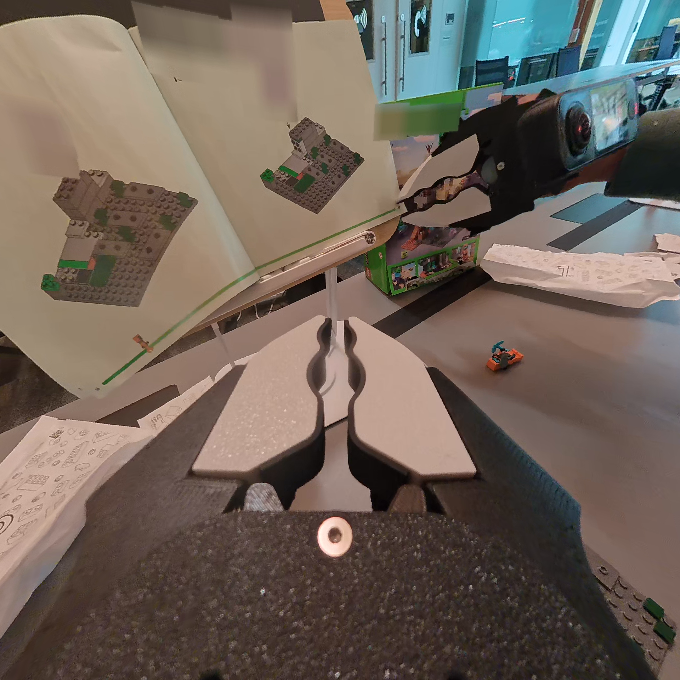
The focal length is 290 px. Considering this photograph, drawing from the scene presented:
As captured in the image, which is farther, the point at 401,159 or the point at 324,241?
the point at 401,159

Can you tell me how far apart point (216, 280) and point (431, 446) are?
17.9 cm

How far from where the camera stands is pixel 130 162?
173mm

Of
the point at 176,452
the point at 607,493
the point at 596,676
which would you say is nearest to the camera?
the point at 596,676

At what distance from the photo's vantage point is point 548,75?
14.132ft

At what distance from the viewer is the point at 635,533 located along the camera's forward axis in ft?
0.743

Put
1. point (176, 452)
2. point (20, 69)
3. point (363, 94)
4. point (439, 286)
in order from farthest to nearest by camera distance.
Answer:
point (439, 286)
point (363, 94)
point (20, 69)
point (176, 452)

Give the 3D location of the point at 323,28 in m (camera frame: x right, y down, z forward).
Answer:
(-0.015, -0.277, 0.254)

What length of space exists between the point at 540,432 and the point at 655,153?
0.259 metres

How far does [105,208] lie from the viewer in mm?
171

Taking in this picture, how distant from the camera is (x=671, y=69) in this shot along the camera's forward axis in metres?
3.210

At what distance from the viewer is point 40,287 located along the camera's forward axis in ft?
0.579

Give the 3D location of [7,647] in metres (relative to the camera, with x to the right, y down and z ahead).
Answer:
(-0.254, 0.235, 0.218)

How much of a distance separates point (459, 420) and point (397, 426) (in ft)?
0.056

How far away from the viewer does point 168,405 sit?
370 mm

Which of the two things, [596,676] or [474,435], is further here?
[474,435]

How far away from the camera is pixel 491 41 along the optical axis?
455.5 centimetres

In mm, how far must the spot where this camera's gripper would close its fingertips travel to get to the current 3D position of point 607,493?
294

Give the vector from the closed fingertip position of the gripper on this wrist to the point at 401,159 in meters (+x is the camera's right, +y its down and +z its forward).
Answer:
(0.085, -0.237, 0.245)

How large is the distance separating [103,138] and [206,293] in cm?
10.3

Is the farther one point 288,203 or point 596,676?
point 288,203

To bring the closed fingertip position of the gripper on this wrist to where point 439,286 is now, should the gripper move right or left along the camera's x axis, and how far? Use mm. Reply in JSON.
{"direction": "right", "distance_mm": 182}

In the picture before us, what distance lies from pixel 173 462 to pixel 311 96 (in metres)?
0.310

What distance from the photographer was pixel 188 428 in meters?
0.072

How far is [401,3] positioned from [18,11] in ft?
19.738

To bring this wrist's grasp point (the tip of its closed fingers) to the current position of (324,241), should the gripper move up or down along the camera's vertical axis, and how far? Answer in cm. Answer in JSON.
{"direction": "up", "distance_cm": 8.5}

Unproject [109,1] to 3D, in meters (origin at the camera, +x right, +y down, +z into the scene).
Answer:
(-0.147, -0.217, 0.182)
